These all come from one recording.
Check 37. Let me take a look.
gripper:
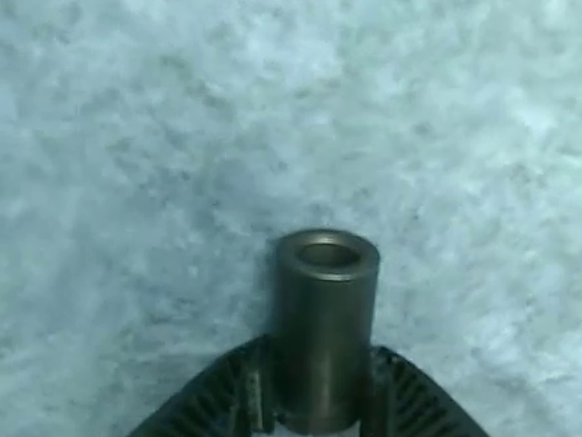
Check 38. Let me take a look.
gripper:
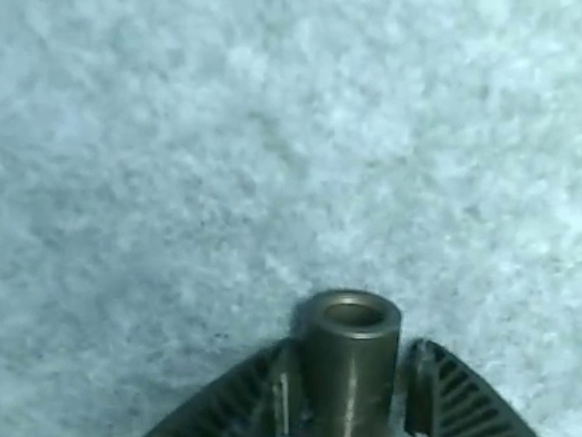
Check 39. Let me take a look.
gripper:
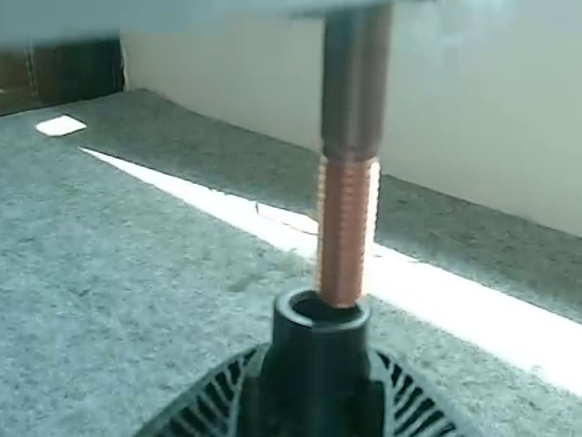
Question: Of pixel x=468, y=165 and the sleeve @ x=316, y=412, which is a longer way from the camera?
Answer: pixel x=468, y=165

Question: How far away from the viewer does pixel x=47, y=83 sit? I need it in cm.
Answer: around 77.4 centimetres

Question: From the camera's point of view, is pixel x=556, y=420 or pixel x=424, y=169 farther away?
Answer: pixel x=424, y=169

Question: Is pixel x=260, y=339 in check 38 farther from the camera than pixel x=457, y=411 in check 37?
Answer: yep

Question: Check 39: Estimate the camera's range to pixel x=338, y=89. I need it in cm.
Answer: around 8.8 centimetres

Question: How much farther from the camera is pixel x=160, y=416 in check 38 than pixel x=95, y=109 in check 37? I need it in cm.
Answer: 2.2 centimetres

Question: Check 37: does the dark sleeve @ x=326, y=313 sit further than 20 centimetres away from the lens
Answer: nope

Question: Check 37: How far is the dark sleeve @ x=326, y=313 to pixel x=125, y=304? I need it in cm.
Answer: around 4.3 centimetres

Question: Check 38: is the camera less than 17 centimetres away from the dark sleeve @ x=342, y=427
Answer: yep

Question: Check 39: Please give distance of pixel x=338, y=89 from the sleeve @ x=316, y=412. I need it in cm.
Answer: around 5.9 centimetres

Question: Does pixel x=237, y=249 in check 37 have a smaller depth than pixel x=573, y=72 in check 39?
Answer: yep

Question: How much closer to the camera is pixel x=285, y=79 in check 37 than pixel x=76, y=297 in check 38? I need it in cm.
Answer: 2.1 centimetres

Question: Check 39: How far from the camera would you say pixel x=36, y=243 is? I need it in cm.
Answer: around 44.1 centimetres

